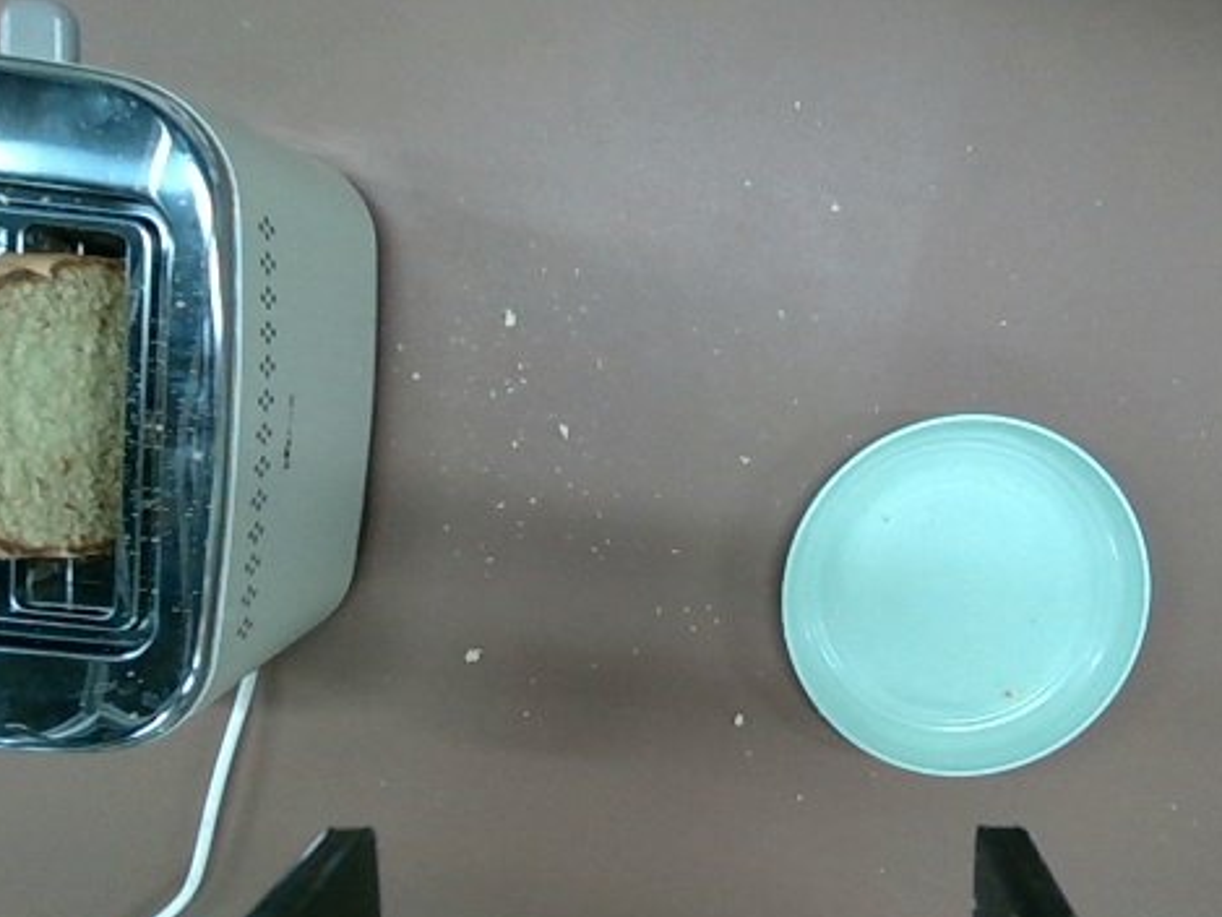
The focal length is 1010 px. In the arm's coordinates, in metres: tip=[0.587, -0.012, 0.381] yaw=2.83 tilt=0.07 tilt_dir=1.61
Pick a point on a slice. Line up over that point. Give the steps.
Slice: pixel (14, 415)
Spot straight below the gripper: (708, 475)
Error right in the picture ≈ -0.226 m
Error up in the picture ≈ 0.059 m
Picture right, in the arm's axes = (cos(yaw), sin(yaw)) = (cos(2.83), sin(2.83)) = (-0.952, 0.307)
Picture up, in the arm's axes = (-sin(yaw), cos(yaw)) = (-0.307, -0.952)
Move = error right × picture right + error up × picture up = -0.226 × (-0.952, 0.307) + 0.059 × (-0.307, -0.952) = (0.197, -0.126) m
New position = tip + move = (0.587, -0.012) + (0.197, -0.126) = (0.784, -0.138) m
Length of the move = √(0.197² + (-0.126)²) = 0.234 m
Already lined up (within 0.02 m)? 0.234 ≥ 0.02, so no
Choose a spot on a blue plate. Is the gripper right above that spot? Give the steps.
Blue plate: pixel (970, 574)
Spot straight below the gripper: (708, 475)
Error right in the picture ≈ 0.142 m
Error up in the picture ≈ -0.057 m
Picture right, in the arm's axes = (cos(yaw), sin(yaw)) = (cos(2.83), sin(2.83)) = (-0.952, 0.307)
Picture up, in the arm's axes = (-sin(yaw), cos(yaw)) = (-0.307, -0.952)
Move = error right × picture right + error up × picture up = 0.142 × (-0.952, 0.307) + (-0.057) × (-0.307, -0.952) = (-0.118, 0.098) m
New position = tip + move = (0.587, -0.012) + (-0.118, 0.098) = (0.469, 0.086) m
Length of the move = √((-0.118)² + 0.098²) = 0.153 m
Lined up (within 0.02 m)? 0.153 ≥ 0.02, so no
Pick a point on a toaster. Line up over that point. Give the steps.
Toaster: pixel (32, 149)
Spot straight below the gripper: (708, 475)
Error right in the picture ≈ -0.225 m
Error up in the picture ≈ 0.147 m
Picture right, in the arm's axes = (cos(yaw), sin(yaw)) = (cos(2.83), sin(2.83)) = (-0.952, 0.307)
Picture up, in the arm's axes = (-sin(yaw), cos(yaw)) = (-0.307, -0.952)
Move = error right × picture right + error up × picture up = -0.225 × (-0.952, 0.307) + 0.147 × (-0.307, -0.952) = (0.169, -0.209) m
New position = tip + move = (0.587, -0.012) + (0.169, -0.209) = (0.756, -0.221) m
Length of the move = √(0.169² + (-0.209)²) = 0.269 m
Already lined up (within 0.02 m)? 0.269 ≥ 0.02, so no
